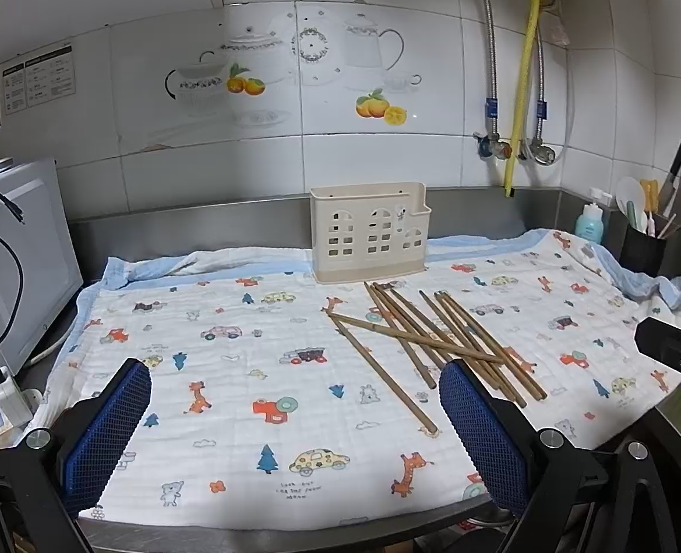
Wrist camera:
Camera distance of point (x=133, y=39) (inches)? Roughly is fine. 17 inches.
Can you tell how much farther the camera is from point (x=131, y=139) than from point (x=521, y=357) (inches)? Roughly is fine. 4 inches.
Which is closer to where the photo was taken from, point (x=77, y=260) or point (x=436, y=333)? Point (x=436, y=333).
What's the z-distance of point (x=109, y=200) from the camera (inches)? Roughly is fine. 21 inches.
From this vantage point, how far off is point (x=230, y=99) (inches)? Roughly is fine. 21 inches.
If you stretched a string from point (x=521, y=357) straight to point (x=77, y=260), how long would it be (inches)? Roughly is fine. 29 inches.
